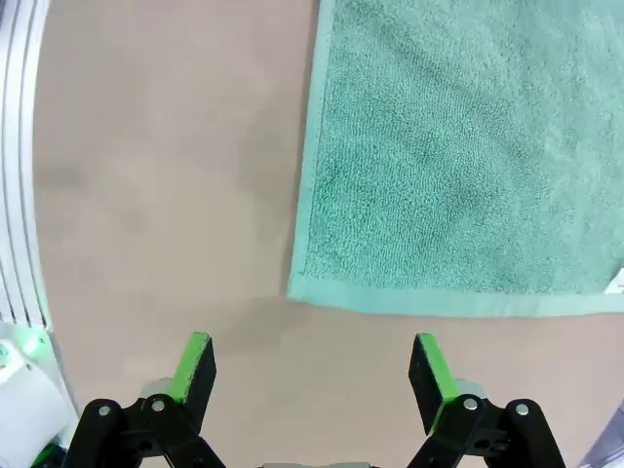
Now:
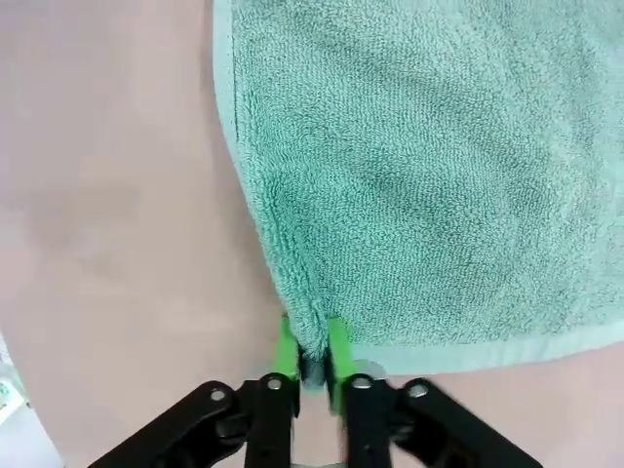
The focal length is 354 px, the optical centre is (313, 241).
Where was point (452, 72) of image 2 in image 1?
[483, 84]
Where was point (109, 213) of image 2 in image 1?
[199, 160]
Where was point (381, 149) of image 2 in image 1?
[431, 133]
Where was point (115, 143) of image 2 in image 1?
[214, 101]
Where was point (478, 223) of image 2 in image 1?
[490, 195]
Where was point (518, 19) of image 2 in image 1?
[532, 51]
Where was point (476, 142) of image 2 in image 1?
[493, 136]
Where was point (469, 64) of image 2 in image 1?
[494, 80]
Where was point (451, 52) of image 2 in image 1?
[483, 70]
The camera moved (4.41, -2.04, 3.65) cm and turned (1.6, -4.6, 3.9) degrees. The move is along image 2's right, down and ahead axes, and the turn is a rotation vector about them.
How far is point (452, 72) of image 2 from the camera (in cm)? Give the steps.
Match in image 1: (483, 84)
Lens distortion: too large to triangulate
Estimated depth ≈ 11.5 cm
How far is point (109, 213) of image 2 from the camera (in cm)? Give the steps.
Match in image 1: (199, 160)
Lens distortion: too large to triangulate
Estimated depth ≈ 14.0 cm
